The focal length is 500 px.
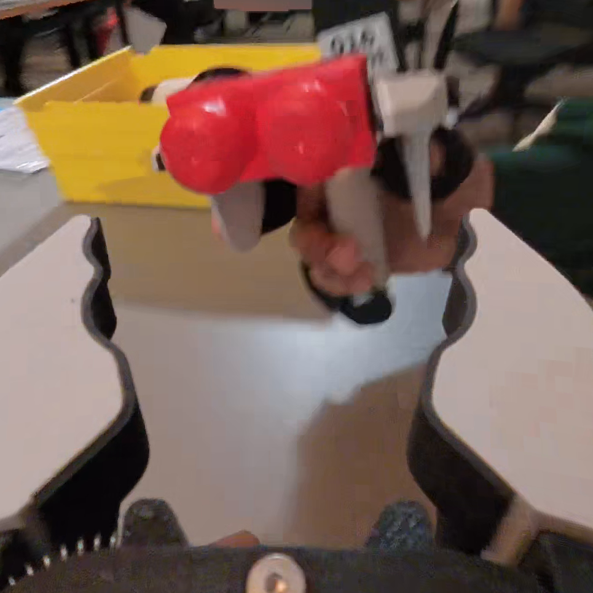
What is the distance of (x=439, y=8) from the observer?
2014mm

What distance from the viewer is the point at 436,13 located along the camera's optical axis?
2076mm

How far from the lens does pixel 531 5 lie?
2.208 m

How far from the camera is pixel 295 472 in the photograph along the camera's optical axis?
246mm

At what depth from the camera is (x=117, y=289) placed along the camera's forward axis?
364 millimetres

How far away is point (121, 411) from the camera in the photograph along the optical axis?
0.074 meters

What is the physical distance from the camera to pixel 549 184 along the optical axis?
0.981 ft

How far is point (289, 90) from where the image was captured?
0.425 feet

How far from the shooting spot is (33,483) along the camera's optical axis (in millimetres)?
65

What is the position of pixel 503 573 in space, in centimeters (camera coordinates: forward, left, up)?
(5.5, -2.1, -2.8)
